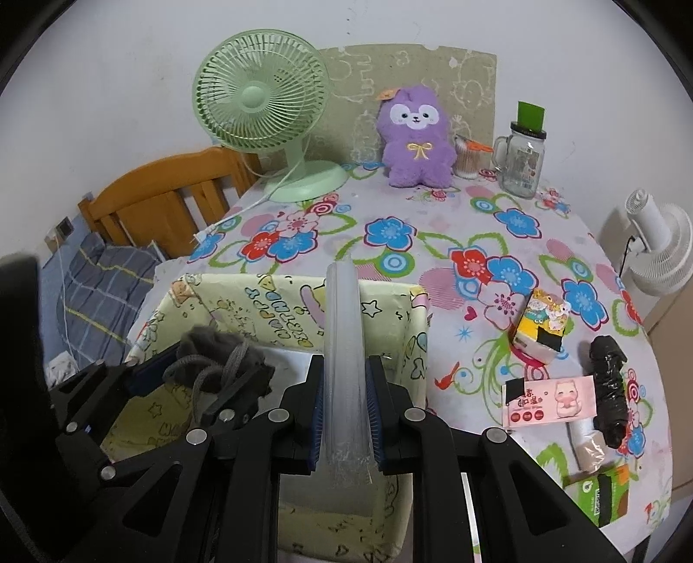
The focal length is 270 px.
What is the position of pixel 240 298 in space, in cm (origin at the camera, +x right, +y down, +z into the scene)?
(-8.1, 0.1, 19.7)

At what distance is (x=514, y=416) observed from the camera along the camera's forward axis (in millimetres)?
173

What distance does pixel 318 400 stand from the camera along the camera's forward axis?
9.1cm

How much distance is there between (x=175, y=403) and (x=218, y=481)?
0.526ft

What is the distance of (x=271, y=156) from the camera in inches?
22.92

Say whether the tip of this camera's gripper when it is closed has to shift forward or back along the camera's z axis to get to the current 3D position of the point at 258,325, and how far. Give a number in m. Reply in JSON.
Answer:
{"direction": "forward", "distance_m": 0.088}

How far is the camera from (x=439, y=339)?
0.241 metres

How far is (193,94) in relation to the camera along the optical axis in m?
0.278

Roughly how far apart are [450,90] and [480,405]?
57.1 cm

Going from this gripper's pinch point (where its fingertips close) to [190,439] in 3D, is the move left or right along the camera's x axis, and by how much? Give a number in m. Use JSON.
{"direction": "left", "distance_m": 0.047}

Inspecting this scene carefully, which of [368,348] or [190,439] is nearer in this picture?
[190,439]

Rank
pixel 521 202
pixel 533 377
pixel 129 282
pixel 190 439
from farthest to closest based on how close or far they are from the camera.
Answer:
pixel 129 282 > pixel 521 202 > pixel 533 377 > pixel 190 439

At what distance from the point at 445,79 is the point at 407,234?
38.3cm

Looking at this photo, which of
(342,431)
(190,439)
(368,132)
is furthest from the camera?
(368,132)

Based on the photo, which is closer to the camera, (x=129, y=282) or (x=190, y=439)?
(x=190, y=439)

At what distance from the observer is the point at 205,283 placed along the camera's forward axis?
7.71 inches

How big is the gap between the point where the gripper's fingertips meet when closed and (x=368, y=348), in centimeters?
7.9

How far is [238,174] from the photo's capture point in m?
0.580

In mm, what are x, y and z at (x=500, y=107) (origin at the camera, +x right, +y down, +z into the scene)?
(337, -409, 393)

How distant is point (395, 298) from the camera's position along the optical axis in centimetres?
16.5

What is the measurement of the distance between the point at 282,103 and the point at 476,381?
16.47 inches

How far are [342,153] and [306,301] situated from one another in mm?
506

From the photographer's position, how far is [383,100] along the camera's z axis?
16.51 inches

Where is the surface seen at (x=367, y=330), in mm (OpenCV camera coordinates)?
(17, 24, 189)

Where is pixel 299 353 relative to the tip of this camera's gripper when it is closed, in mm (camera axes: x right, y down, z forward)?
(-41, 14, 103)

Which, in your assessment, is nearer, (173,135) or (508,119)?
(508,119)

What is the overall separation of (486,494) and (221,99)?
48.2cm
